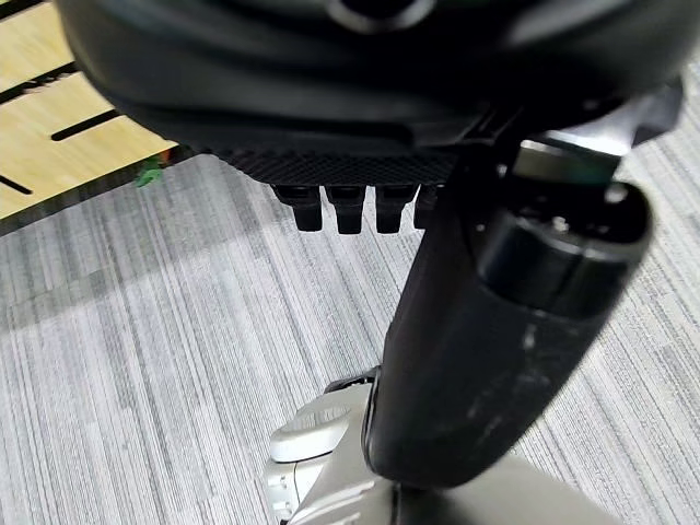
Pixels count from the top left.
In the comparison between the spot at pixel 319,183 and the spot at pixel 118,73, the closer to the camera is the spot at pixel 118,73.
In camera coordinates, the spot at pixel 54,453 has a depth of twenty-six inches.
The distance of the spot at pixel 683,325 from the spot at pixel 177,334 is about forty inches.
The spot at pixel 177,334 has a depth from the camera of twenty-seven inches.
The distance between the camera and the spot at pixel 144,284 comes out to twenty-eight inches.
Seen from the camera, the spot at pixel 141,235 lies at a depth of thirty inches.
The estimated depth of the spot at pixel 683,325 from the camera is twenty-five inches.
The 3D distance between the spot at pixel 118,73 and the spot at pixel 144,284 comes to thirty-two inches.
